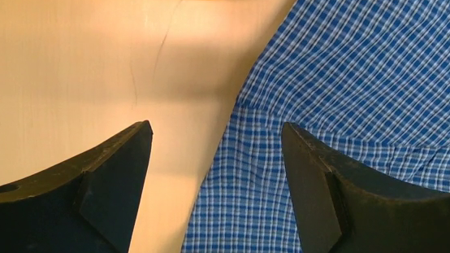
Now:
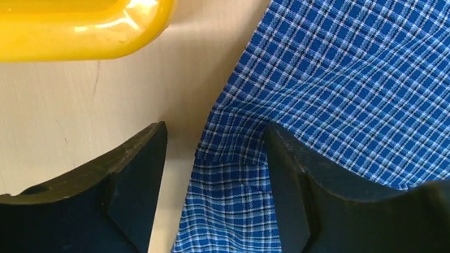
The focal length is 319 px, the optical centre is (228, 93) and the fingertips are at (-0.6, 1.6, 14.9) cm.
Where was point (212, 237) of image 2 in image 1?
[237, 174]
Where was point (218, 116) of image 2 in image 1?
[258, 70]
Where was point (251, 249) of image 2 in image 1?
[267, 185]
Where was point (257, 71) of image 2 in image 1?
[290, 38]
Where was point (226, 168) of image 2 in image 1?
[257, 114]
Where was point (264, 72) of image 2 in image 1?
[295, 39]
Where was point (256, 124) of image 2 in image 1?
[286, 84]
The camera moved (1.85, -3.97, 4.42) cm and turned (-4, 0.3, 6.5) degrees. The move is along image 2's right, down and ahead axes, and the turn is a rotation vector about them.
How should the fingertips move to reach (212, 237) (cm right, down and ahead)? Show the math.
In image 1: (237, 174)
Lens distortion: small
Corrected for the turn = (237, 174) rotated by (4, -0.3, -6.5) degrees = (243, 149)
Shift in y = 149 - 237 = -88 px
Pixels from centre = 149 - 93 = 56 px
Depth = (focal length * move down - pixels from centre * move ahead) / shift = (319 * (-3.97) - 56 * 4.42) / (-88) = (-1266.43 - 247.52) / (-88) = -1513.95 / (-88) = 17.2 cm
Right of the camera = (x - centre x) * depth / focal length = (212 - 228) * 17.2 / 319 = -0.9 cm
Down from the camera = (y - centre y) * depth / focal length = (237 - 93) * 17.2 / 319 = 7.8 cm
From the fingertips = (right, down, depth) - fingertips = (-0.9, 7.8, 17.2) - (-0.6, 1.6, 14.9) = (-0.3, 6.2, 2.3) cm
If I closed now, would that point be between the fingertips? no
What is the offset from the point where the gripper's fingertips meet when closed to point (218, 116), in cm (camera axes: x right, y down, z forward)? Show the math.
In image 1: (258, 70)
Lens distortion: small
Corrected for the turn = (258, 70) rotated by (4, -0.3, -6.5) degrees = (252, 44)
Shift in y = 44 - 116 = -72 px
Pixels from centre = 44 - 93 = -49 px
Depth = (focal length * move down - pixels from centre * move ahead) / shift = (319 * (-3.97) - (-49) * 4.42) / (-72) = (-1266.43 - (-216.58)) / (-72) = -1049.85 / (-72) = 14.6 cm
Right of the camera = (x - centre x) * depth / focal length = (218 - 228) * 14.6 / 319 = -0.5 cm
Down from the camera = (y - centre y) * depth / focal length = (116 - 93) * 14.6 / 319 = 1.1 cm
From the fingertips = (right, down, depth) - fingertips = (-0.5, 1.1, 14.6) - (-0.6, 1.6, 14.9) = (0.1, -0.5, -0.3) cm
If I closed now, would that point be between the fingertips? yes
